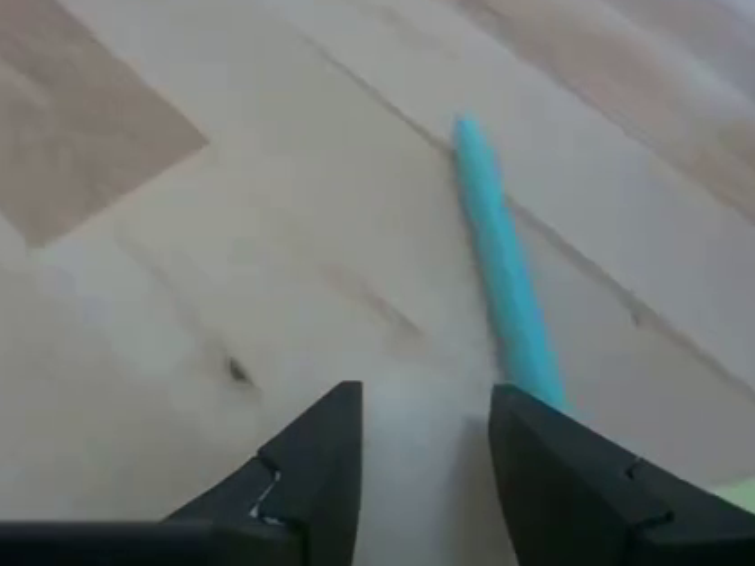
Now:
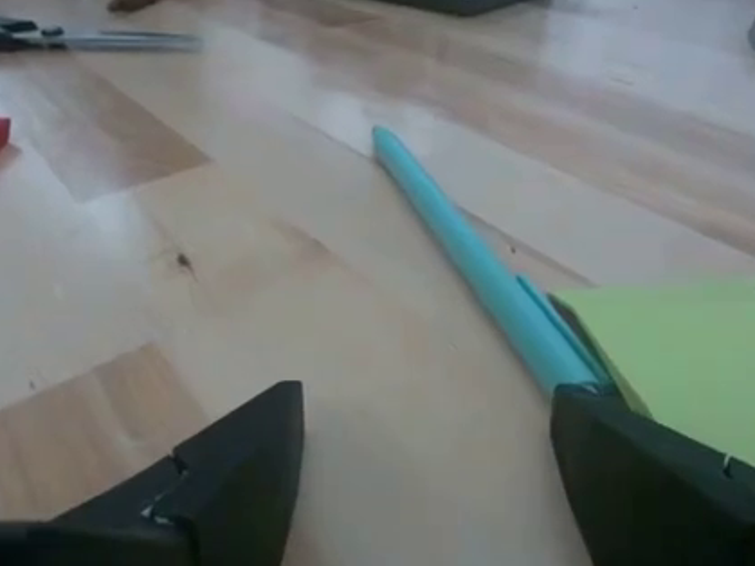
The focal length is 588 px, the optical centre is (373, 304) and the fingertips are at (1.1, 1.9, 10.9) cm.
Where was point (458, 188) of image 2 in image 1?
[552, 200]
